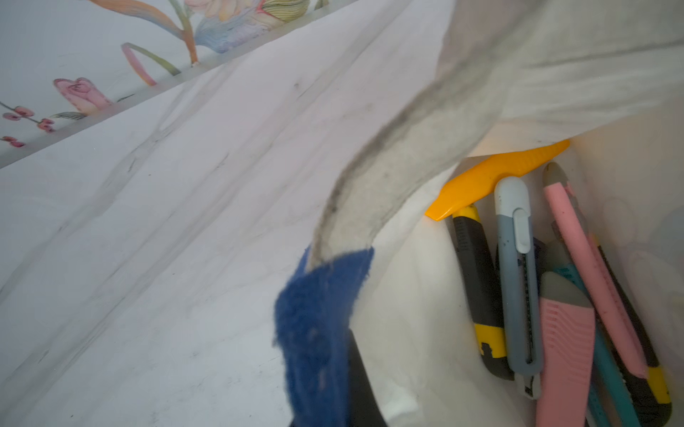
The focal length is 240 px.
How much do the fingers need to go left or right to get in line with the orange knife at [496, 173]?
13.0 centimetres right, roughly.
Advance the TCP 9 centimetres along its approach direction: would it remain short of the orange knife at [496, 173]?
Yes.
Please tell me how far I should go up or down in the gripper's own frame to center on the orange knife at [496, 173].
Approximately 2.2 centimetres up.
